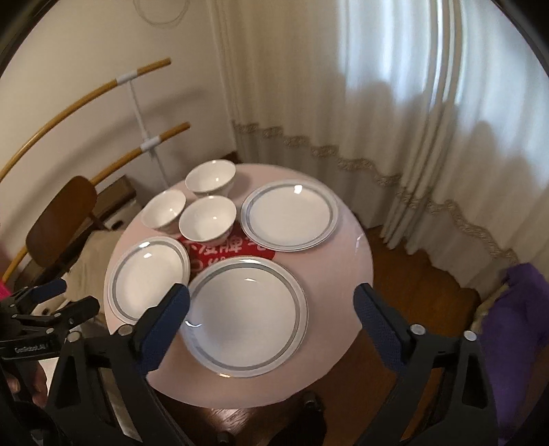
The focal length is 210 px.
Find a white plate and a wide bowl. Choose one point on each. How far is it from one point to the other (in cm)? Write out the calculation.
White plate: at (244, 324), depth ≈ 32.3 cm
Wide bowl: at (206, 222), depth ≈ 42.7 cm
Difference across the image ≈ 19.3 cm
Depth difference = 42.7 - 32.3 = 10.4 cm
Straight-line distance = √(difference across the image² + depth difference²) = √(19.3² + 10.4²) = 21.9 cm
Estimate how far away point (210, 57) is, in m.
1.284
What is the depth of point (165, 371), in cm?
26.5
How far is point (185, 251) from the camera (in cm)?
40.1
